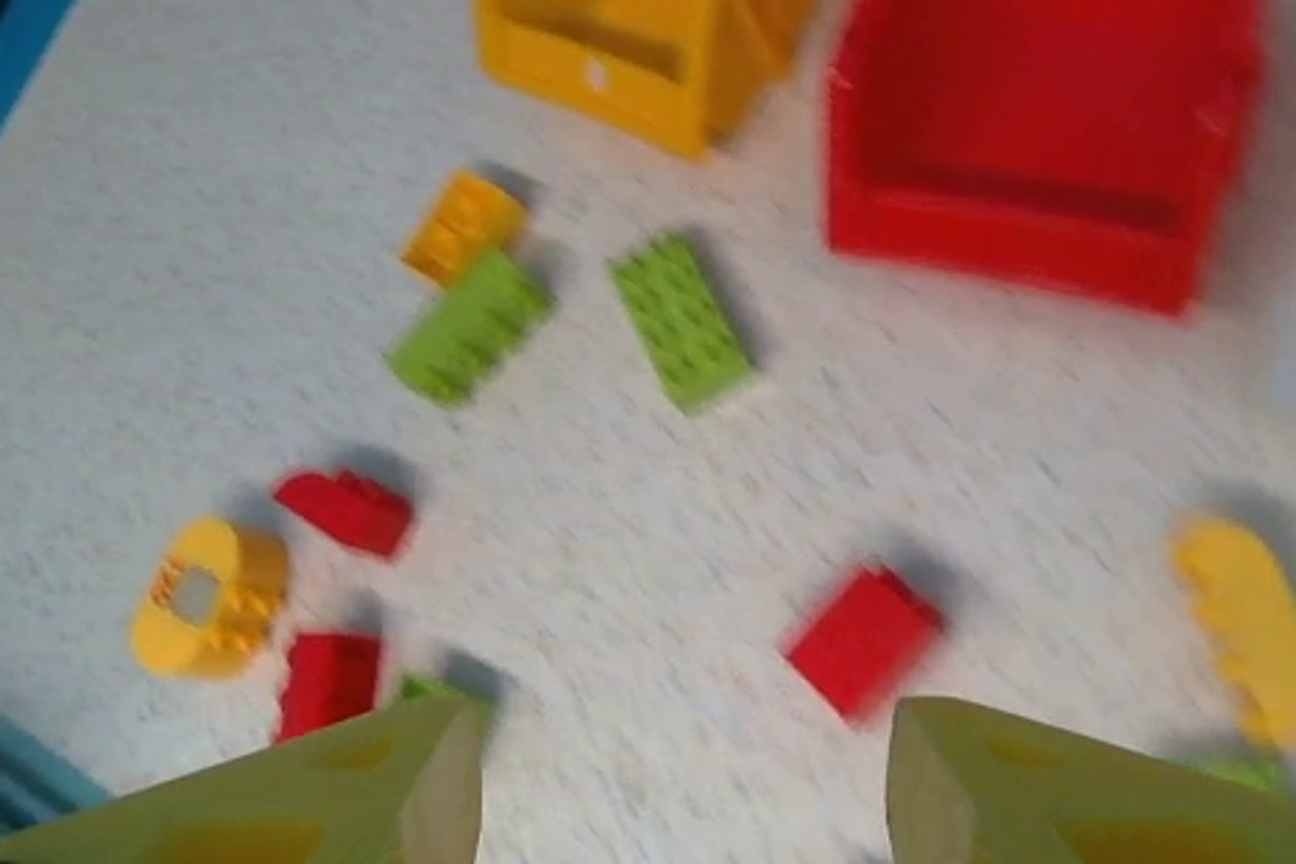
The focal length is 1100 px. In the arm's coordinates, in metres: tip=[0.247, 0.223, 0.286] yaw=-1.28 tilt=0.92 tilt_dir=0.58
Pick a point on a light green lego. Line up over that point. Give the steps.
Light green lego: at (695, 349)
Going straight down, the gripper lands at: (992, 796)
Error right in the image ≈ -0.084 m
Error up in the image ≈ 0.151 m
Image right, in the arm's axes = (cos(yaw), sin(yaw)) = (cos(-1.28), sin(-1.28)) = (0.287, -0.958)
Image up, in the arm's axes = (-sin(yaw), cos(yaw)) = (0.958, 0.287)
Move = error right × image right + error up × image up = -0.084 × (0.287, -0.958) + 0.151 × (0.958, 0.287) = (0.121, 0.124) m
Goal = tip + move = (0.247, 0.223) + (0.121, 0.124) = (0.368, 0.347) m
Length of the move = √(0.121² + 0.124²) = 0.173 m
Already lined up (within 0.02 m)? 0.173 ≥ 0.02, so no
